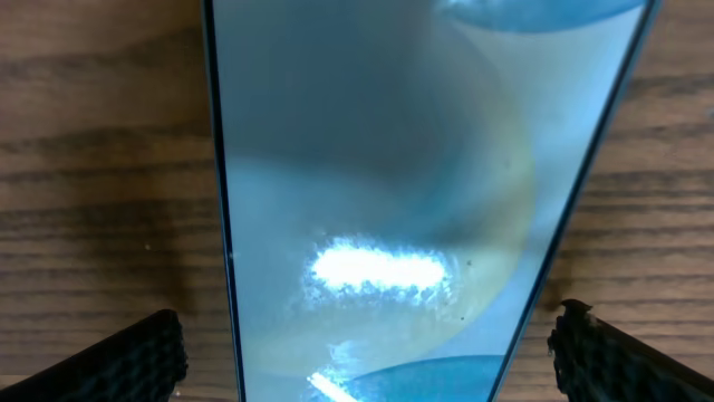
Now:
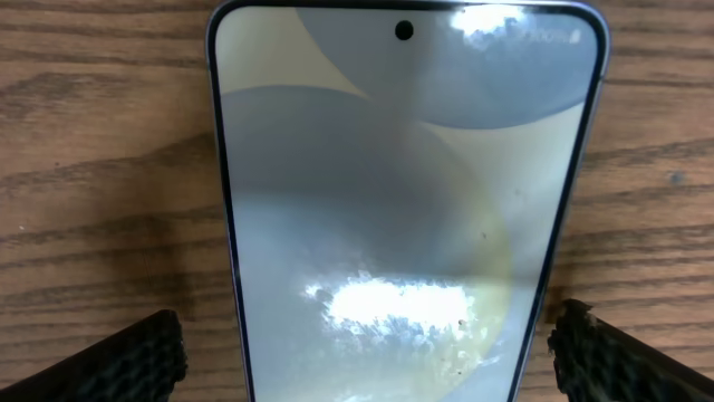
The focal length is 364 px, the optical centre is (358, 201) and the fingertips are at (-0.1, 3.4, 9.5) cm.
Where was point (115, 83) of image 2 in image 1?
out of view
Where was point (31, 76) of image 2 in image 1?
out of view
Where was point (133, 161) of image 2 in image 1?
[100, 58]
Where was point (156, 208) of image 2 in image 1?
[132, 121]
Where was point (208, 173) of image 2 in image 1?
[193, 80]
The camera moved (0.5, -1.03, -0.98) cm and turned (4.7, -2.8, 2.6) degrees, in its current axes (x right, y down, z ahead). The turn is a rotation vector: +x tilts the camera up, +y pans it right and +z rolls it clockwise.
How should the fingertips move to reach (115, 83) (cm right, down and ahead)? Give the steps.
Match in image 1: out of view, so can't triangulate
Estimated depth: about 7.9 cm
Right of the camera = (x - centre x) * depth / focal length = (115 - 358) * 7.9 / 364 = -5.3 cm
Down from the camera = (y - centre y) * depth / focal length = (83 - 201) * 7.9 / 364 = -2.6 cm
From the fingertips = (right, down, depth) - fingertips = (-5.3, -2.6, 7.9) - (-0.1, 3.4, 9.5) = (-5.2, -6.0, -1.6) cm
If I closed now, would that point be between the fingertips? no
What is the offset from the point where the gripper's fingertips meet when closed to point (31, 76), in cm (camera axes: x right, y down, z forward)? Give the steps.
Match in image 1: out of view, so can't triangulate
Estimated depth: about 7.9 cm
Right of the camera = (x - centre x) * depth / focal length = (31 - 358) * 7.9 / 364 = -7.1 cm
Down from the camera = (y - centre y) * depth / focal length = (76 - 201) * 7.9 / 364 = -2.7 cm
From the fingertips = (right, down, depth) - fingertips = (-7.1, -2.7, 7.9) - (-0.1, 3.4, 9.5) = (-7.0, -6.1, -1.6) cm
If I closed now, would that point be between the fingertips? no
